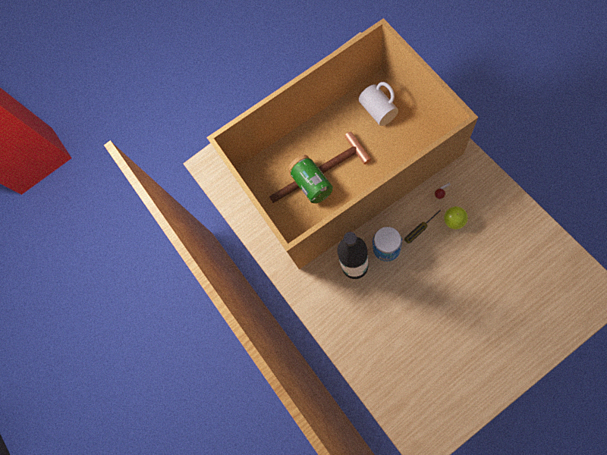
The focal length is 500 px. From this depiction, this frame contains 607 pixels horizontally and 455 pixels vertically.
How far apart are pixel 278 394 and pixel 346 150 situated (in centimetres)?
76.0

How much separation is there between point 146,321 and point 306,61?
138.7 centimetres

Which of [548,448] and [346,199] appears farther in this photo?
[548,448]

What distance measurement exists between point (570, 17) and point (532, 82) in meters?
0.38

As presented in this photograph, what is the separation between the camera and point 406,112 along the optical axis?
1.55 metres

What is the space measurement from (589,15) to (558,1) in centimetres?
15.3

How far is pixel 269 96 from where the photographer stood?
1.38 metres

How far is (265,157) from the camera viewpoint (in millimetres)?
1570

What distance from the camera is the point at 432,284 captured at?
138.7cm

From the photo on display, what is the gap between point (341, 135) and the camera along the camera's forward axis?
1.56 metres

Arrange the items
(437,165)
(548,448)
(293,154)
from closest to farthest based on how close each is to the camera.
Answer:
(437,165) → (293,154) → (548,448)

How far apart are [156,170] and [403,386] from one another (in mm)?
1525

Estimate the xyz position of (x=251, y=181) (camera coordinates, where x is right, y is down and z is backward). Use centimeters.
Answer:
(-16.2, -14.3, -155.1)

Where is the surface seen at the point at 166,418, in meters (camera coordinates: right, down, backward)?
(-0.542, 0.756, -1.971)

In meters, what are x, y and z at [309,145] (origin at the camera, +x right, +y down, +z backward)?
(0.018, -0.258, -1.561)

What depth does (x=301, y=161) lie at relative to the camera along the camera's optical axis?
1461 millimetres

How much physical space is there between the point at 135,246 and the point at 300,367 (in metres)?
1.00

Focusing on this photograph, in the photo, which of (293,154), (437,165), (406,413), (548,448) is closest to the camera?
(406,413)

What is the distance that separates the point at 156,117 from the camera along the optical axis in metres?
2.39

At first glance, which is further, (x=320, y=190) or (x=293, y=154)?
(x=293, y=154)

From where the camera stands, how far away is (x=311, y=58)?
7.761 ft

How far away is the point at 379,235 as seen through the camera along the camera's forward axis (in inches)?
53.07
